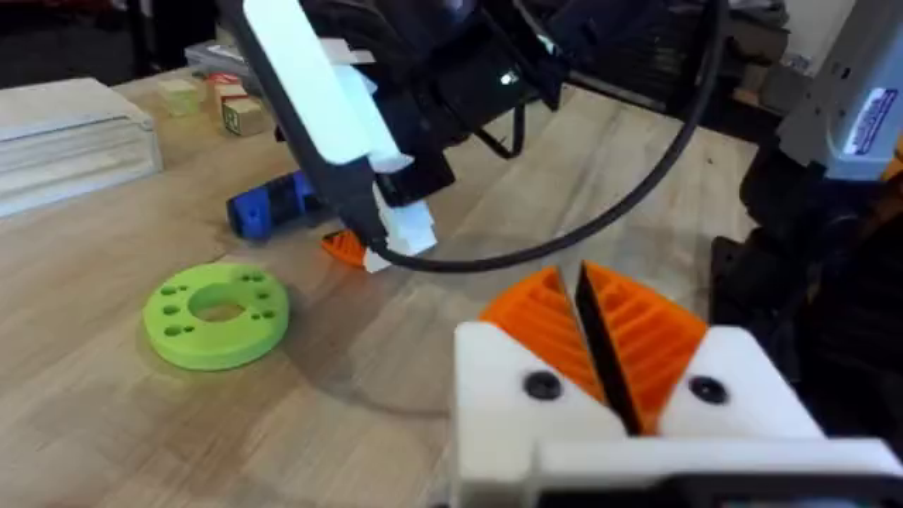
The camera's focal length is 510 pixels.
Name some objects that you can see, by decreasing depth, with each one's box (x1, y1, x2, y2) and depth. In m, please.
1. small wooden block: [206, 73, 241, 110], 0.596 m
2. small wooden block: [213, 83, 248, 117], 0.573 m
3. small wooden block: [158, 79, 200, 117], 0.569 m
4. small wooden block: [222, 99, 267, 137], 0.555 m
5. white wooden box: [0, 79, 162, 217], 0.430 m
6. green plastic ring: [144, 264, 289, 371], 0.315 m

